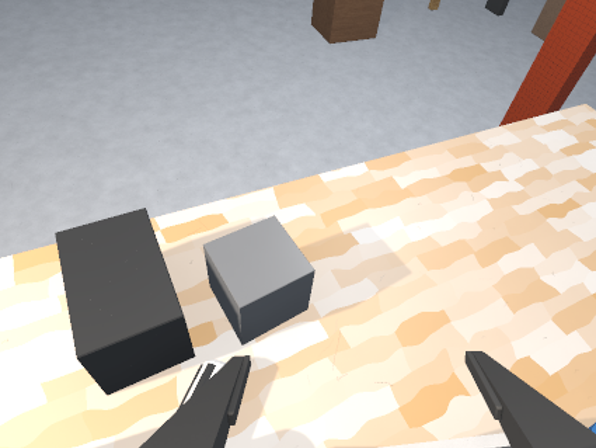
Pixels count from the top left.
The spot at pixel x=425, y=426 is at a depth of 29.5 centimeters.
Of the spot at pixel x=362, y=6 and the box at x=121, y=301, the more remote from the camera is the spot at pixel x=362, y=6.
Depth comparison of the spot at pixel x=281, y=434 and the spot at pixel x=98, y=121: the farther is the spot at pixel x=98, y=121.
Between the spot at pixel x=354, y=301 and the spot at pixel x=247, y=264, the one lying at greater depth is the spot at pixel x=354, y=301.
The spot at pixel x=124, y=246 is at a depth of 29.6 centimeters.
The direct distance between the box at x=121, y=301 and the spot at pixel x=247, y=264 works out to 8.3 centimeters.
